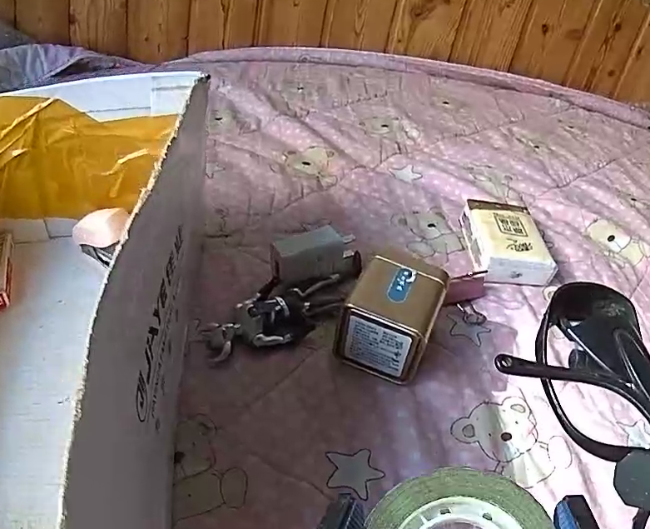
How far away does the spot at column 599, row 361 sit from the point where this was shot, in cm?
16.7 cm.
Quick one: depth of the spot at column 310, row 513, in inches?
8.2 in.
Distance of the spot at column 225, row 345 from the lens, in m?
0.276 m.
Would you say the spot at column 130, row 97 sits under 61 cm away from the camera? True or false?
True.
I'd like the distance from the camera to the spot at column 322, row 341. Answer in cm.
28.6 cm.
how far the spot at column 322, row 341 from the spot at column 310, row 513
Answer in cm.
10.1 cm.
